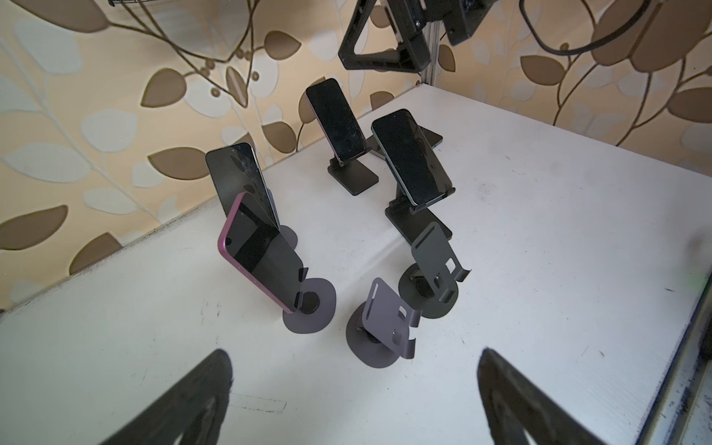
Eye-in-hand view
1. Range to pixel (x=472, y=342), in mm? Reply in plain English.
The camera is 323 millimetres from pixel (x=472, y=342).
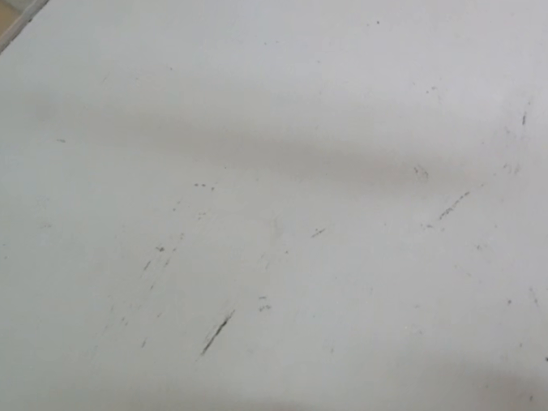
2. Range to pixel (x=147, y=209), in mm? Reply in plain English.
The camera is 207 millimetres from pixel (x=147, y=209).
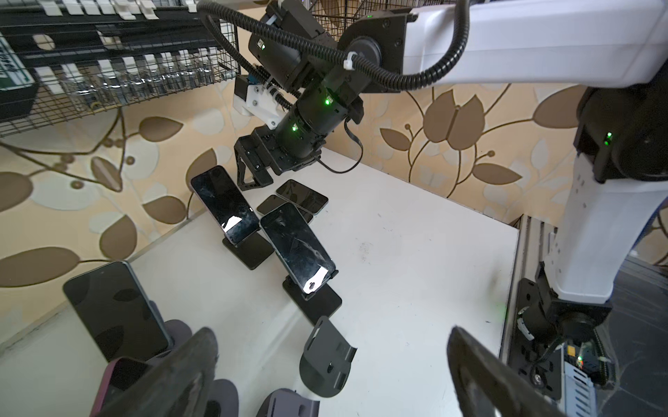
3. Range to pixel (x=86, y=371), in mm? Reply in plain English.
The camera is 380 millimetres from pixel (x=86, y=371).
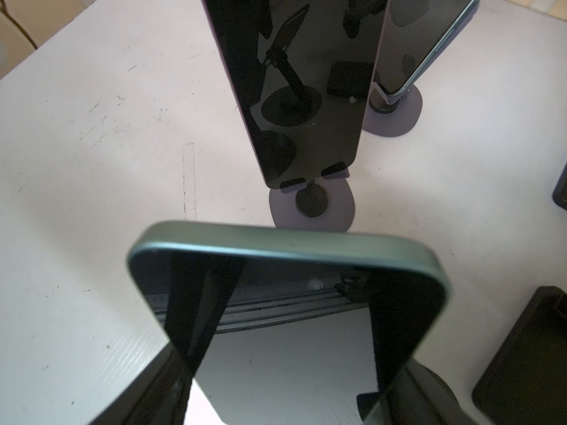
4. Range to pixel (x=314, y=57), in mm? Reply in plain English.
The camera is 105 millimetres from pixel (x=314, y=57).
